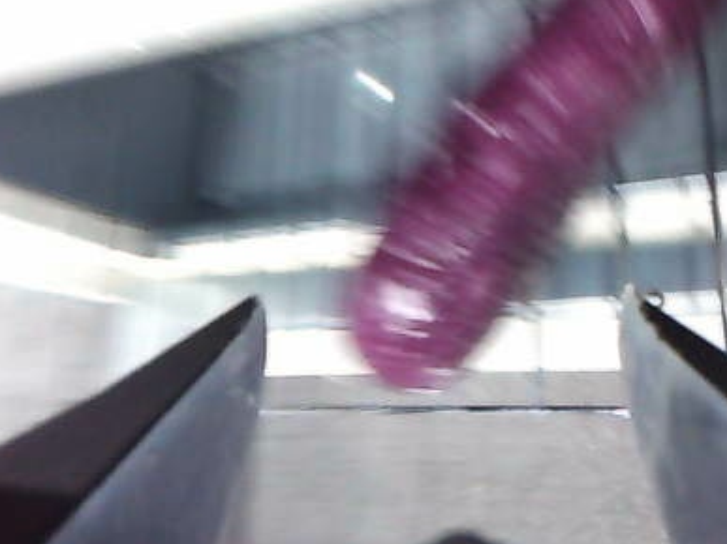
The eggplant lies roughly 5.7 cm from the fingertips.
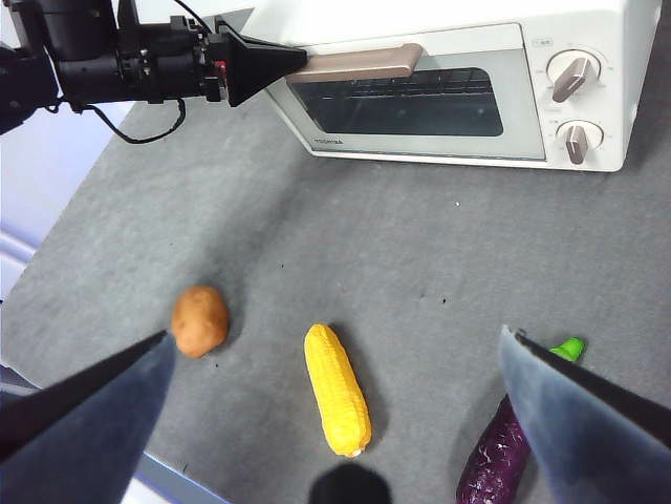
The eggplant at pixel x=502, y=461 lies roughly 28.5 cm from the fingertips.
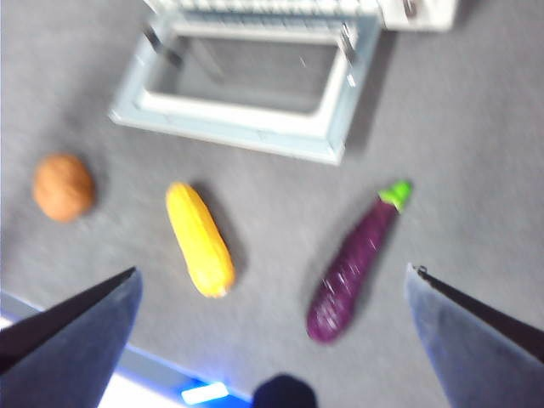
The eggplant lies roughly 22.8 cm from the fingertips.
